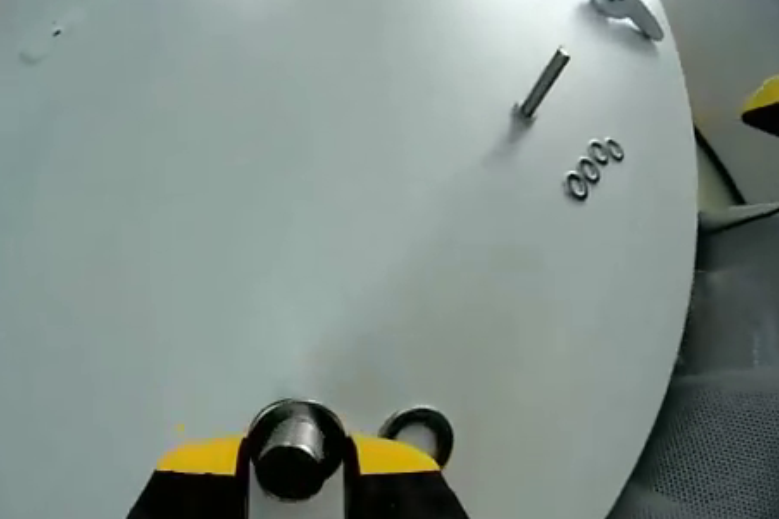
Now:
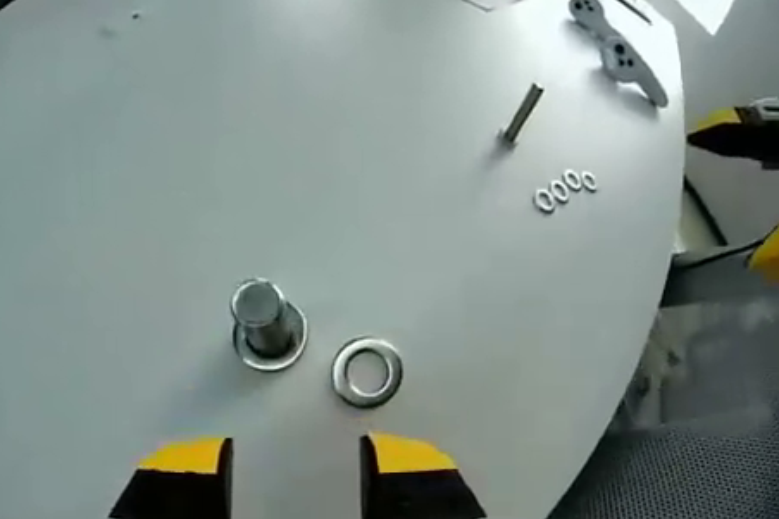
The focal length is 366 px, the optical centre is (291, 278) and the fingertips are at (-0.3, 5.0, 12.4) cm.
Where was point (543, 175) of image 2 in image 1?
[568, 151]
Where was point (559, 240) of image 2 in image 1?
[596, 230]
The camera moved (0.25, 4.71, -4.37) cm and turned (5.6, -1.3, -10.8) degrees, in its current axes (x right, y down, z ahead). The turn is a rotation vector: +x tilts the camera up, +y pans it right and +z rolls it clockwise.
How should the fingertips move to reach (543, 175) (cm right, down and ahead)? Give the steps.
Same point in image 1: (568, 151)
Lens distortion: too large to triangulate
Depth by eye ≈ 22.3 cm
Right of the camera ≈ 19.3 cm
Down from the camera ≈ -7.9 cm
Offset = (right, down, depth) − fingertips = (19.3, -7.9, 22.3) − (-0.3, 5.0, 12.4) = (19.6, -12.9, 9.9) cm
Would closing now pinch that exact spot? no
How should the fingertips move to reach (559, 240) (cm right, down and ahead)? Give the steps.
Same point in image 1: (596, 230)
Lens distortion: too large to triangulate
Depth by eye ≈ 20.4 cm
Right of the camera ≈ 18.7 cm
Down from the camera ≈ -2.6 cm
Offset = (right, down, depth) − fingertips = (18.7, -2.6, 20.4) − (-0.3, 5.0, 12.4) = (19.0, -7.6, 8.0) cm
Would closing now pinch that exact spot? no
